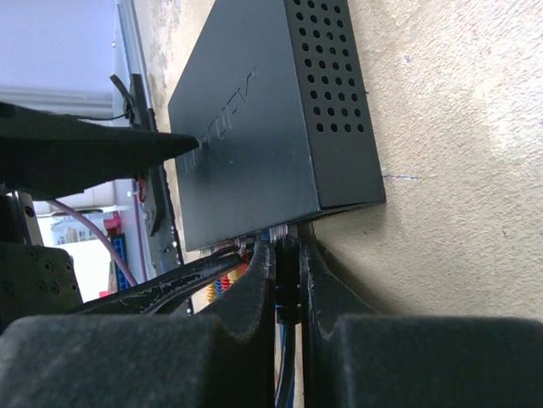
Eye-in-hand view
- depth from camera for the spot at pixel (222, 37)
Use cm.
= 15.2
- Report the depth value at the spot at pixel (61, 93). Use cm.
= 71.3
- Does the spot at pixel (322, 117) fall at a range of less than 7 centimeters from the camera? Return a boolean.
= False
- How much farther away does the spot at pixel (119, 135) sit than the spot at pixel (282, 270), in cm?
= 5.0
- distance from camera to the spot at pixel (426, 249), in cm?
= 9.9
- Report the depth value at the spot at pixel (299, 158). Use cm.
= 10.7
